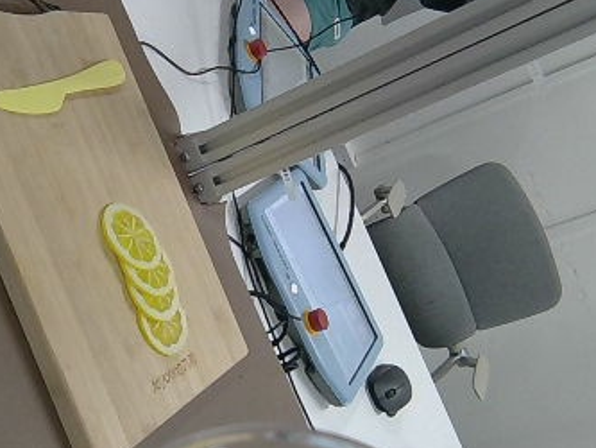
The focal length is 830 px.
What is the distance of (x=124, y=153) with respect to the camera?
672 millimetres

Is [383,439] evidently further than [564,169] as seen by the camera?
No

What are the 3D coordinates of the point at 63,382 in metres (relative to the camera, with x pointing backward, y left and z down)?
(-0.521, 0.151, 0.103)

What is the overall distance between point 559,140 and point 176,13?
5.563 ft

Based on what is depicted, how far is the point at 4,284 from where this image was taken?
0.523m

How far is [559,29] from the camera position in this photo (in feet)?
2.133

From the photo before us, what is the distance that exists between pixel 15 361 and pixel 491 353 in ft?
7.986

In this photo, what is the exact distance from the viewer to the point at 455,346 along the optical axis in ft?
7.848

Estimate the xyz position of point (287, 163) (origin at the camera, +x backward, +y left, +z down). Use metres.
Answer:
(-0.743, 0.010, -0.053)

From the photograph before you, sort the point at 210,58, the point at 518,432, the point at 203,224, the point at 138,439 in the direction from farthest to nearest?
the point at 518,432
the point at 210,58
the point at 203,224
the point at 138,439

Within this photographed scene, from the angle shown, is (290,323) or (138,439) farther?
(290,323)

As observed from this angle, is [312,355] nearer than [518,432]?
Yes

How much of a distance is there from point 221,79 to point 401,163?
1.593 m

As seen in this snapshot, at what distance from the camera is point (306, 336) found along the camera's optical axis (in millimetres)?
1065

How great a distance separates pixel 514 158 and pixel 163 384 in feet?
7.048

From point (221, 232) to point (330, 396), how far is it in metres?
0.392

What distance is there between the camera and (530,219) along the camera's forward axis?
2272 millimetres

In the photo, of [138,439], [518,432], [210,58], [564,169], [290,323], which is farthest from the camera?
[518,432]

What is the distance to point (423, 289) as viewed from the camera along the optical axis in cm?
232.4

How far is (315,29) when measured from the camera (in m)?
1.597

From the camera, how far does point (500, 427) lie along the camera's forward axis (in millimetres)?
2836

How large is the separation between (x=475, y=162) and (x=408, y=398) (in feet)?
4.838

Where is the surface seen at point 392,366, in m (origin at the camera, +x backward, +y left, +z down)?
(-1.308, -0.145, 0.220)
